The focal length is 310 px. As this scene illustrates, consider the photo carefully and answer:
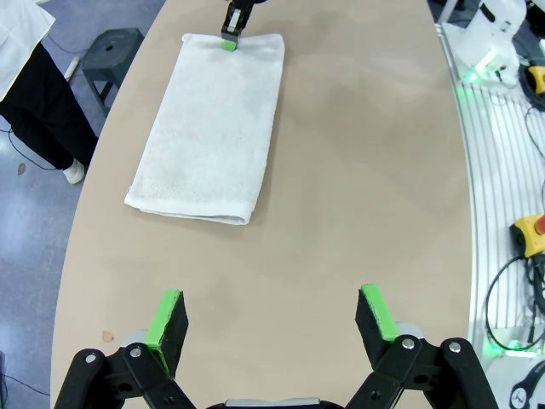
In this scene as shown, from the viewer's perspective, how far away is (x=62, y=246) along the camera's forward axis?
131.4 cm

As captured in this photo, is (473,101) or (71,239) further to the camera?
(473,101)

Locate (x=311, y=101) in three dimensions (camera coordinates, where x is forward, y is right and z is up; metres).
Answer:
(0.457, 0.061, 0.167)

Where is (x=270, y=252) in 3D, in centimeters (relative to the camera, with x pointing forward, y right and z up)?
(39.1, -0.2, -5.4)

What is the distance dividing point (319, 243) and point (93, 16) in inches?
103.09

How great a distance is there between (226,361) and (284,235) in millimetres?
178

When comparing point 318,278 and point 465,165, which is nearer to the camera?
point 318,278

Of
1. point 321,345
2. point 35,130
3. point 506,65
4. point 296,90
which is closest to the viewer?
point 321,345

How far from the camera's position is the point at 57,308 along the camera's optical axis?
37.0 cm

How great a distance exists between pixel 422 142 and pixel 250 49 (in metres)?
0.330

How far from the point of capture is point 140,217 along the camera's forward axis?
0.409 m

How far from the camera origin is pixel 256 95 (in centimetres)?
46.2

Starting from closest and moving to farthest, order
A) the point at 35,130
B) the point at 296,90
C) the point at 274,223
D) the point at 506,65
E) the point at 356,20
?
1. the point at 274,223
2. the point at 296,90
3. the point at 356,20
4. the point at 506,65
5. the point at 35,130

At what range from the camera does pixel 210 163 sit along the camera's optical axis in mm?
429

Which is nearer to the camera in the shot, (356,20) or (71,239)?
(71,239)

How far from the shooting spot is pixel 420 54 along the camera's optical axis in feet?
1.617

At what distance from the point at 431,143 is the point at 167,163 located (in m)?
0.405

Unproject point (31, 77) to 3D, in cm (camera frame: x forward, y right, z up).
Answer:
(68.2, -73.9, 40.9)

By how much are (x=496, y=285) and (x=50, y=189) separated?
1931 mm

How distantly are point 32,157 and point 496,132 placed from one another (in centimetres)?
219.8

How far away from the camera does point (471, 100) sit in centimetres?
62.4

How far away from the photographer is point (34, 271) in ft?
4.196

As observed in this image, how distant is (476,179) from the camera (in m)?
0.564
